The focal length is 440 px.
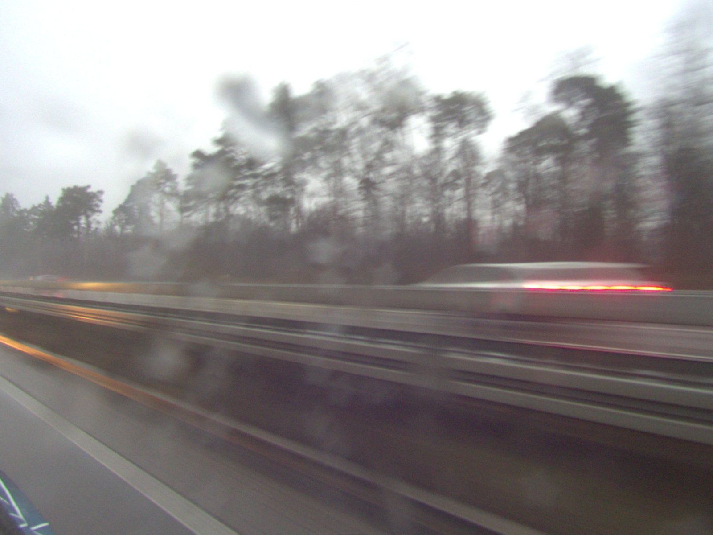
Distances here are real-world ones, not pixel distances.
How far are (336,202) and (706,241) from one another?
150 feet

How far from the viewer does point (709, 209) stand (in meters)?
8.06

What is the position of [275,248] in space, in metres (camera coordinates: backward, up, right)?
(-49.77, 2.00, -9.10)

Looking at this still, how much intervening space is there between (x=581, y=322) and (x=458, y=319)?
3.04 feet

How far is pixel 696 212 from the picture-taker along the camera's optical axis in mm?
8254

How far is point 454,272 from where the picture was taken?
3713 millimetres

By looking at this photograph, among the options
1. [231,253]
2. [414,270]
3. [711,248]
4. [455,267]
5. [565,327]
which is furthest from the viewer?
[231,253]

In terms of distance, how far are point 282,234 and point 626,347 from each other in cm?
4778

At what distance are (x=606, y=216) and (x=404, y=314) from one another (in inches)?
1129

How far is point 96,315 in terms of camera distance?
8.83 m

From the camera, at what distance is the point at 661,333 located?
2811mm

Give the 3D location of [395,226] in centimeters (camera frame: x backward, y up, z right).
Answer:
(-3858, 343, 334)

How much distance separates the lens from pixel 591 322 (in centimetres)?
311

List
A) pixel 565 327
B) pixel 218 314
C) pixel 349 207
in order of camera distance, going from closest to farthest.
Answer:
pixel 565 327
pixel 218 314
pixel 349 207

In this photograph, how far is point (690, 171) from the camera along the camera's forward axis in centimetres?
826

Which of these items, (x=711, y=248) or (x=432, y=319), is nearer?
(x=432, y=319)

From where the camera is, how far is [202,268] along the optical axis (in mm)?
56214

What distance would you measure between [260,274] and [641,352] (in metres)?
51.3

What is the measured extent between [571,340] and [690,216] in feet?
21.9

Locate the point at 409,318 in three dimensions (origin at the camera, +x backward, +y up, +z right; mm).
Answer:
(-4027, -447, 481)

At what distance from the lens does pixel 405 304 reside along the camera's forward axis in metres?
4.07

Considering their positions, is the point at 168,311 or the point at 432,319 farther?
the point at 168,311

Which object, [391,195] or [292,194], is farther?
[292,194]
